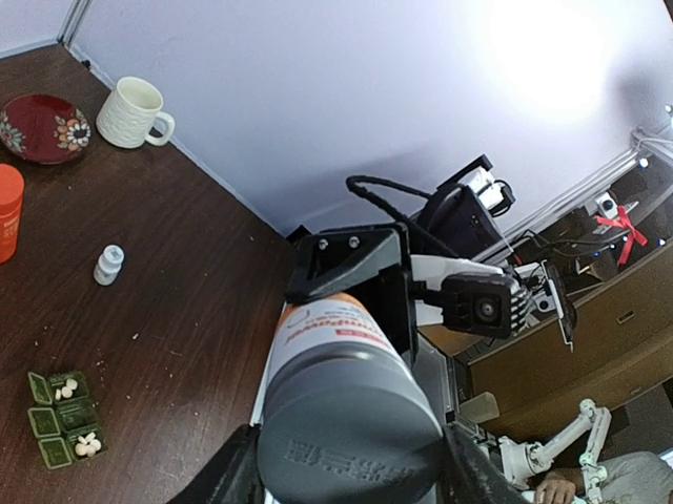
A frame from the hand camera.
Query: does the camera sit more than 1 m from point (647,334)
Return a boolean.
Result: true
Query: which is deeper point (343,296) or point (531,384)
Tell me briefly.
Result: Point (531,384) is further away.
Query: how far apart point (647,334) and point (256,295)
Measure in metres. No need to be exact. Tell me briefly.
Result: Estimated: 2.72 m.
